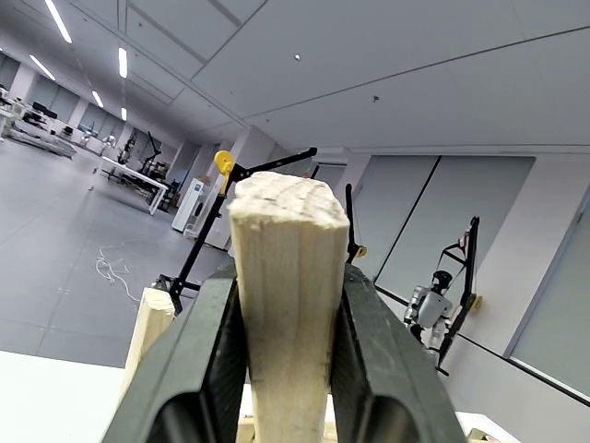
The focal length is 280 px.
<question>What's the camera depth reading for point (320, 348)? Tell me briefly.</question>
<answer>7 centimetres from the camera.</answer>
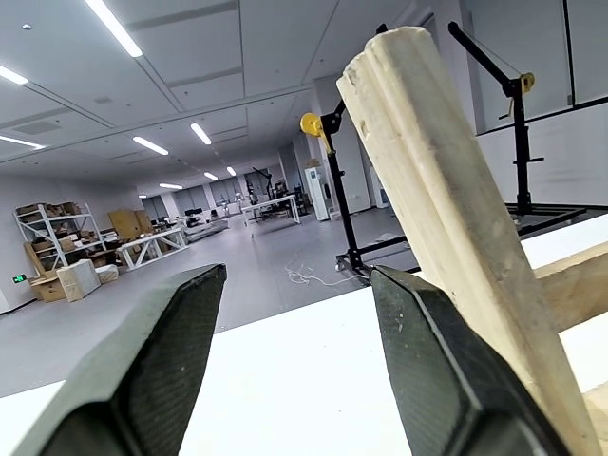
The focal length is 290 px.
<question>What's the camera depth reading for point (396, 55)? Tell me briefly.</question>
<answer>9 centimetres from the camera.</answer>
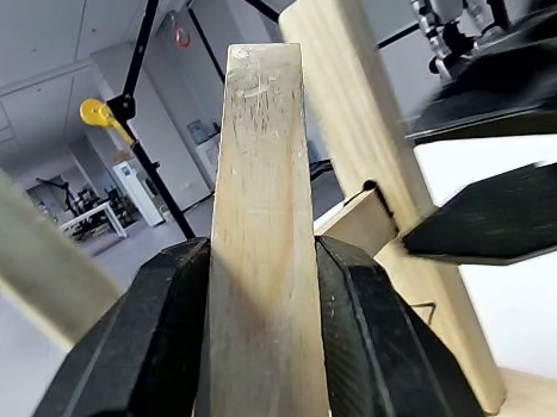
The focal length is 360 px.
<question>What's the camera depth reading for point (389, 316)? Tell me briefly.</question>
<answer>6 centimetres from the camera.</answer>
